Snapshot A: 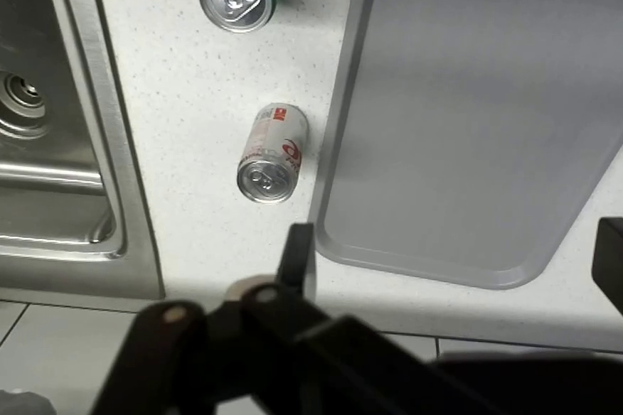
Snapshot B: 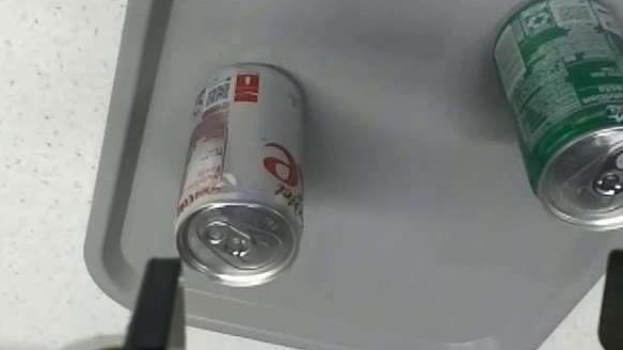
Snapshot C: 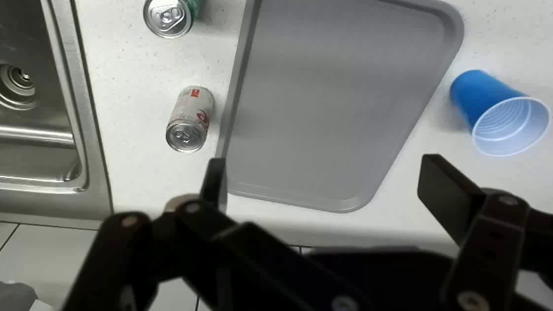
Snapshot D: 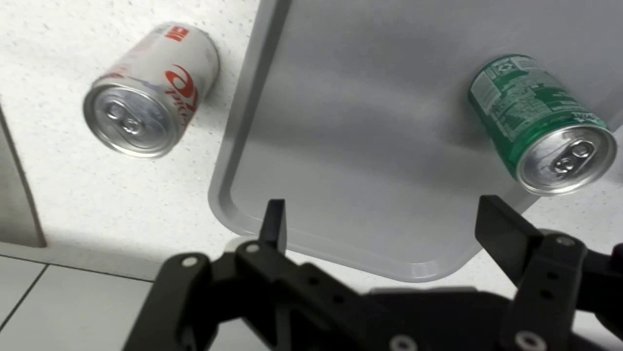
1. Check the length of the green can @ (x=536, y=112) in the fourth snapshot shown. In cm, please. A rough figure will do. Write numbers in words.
eleven centimetres
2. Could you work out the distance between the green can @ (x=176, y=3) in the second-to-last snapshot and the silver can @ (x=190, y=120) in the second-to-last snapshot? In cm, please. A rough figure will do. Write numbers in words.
sixteen centimetres
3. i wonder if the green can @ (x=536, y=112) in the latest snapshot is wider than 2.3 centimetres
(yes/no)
yes
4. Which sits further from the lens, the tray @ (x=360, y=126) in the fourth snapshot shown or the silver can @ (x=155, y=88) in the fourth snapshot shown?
the tray
